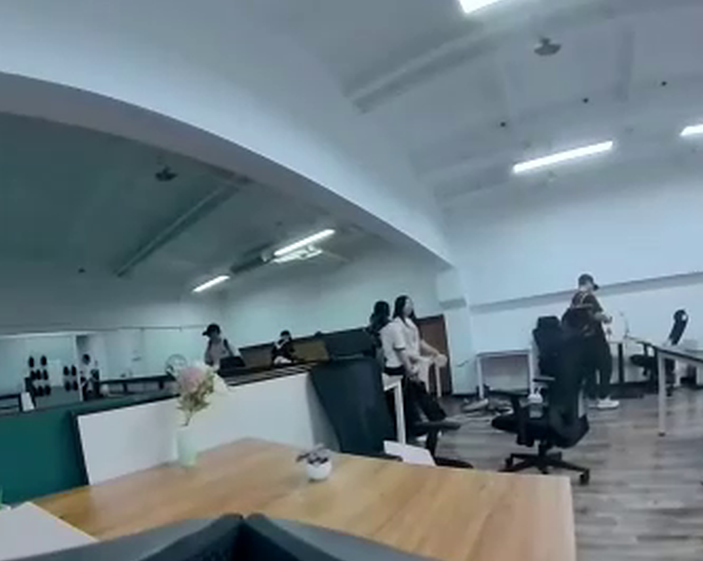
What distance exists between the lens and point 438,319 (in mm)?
5324

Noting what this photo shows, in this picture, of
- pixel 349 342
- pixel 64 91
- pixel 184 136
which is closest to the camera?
pixel 64 91

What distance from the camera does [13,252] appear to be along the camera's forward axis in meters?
3.529

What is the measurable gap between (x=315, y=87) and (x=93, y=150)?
7.703ft

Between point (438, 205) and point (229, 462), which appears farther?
point (438, 205)

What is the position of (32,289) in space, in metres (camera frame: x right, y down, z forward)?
(-5.626, -0.175, 3.958)

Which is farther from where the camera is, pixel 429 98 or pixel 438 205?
pixel 438 205

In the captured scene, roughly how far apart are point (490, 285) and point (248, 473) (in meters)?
4.941

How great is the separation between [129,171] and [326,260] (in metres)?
3.586

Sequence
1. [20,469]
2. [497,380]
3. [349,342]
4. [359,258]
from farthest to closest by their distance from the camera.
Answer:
[359,258] > [497,380] > [349,342] > [20,469]

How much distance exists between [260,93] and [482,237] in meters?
4.093

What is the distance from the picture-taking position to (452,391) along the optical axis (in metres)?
5.005

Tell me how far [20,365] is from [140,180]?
4258 mm

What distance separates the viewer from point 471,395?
484.4 centimetres

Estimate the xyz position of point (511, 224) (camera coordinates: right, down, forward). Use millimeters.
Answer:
(2392, -877, 4918)

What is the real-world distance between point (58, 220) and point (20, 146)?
171.6 cm

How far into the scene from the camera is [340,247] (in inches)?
233.94

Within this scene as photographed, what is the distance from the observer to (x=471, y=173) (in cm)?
480.4

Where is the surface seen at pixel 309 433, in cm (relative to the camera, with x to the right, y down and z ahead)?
(-17.0, 70.5, 136.3)

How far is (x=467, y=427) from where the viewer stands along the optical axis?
338.6 centimetres

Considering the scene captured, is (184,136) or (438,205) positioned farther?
(438,205)

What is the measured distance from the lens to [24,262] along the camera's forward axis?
3.939m

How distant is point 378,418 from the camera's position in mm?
1573
